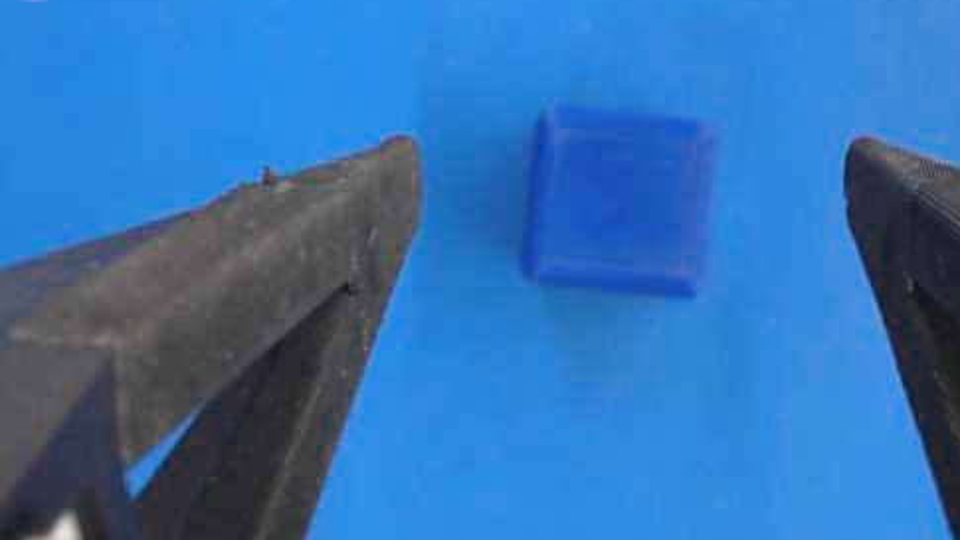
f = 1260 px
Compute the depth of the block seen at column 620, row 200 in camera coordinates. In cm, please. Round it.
26 cm
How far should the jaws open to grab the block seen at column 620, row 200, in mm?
39 mm
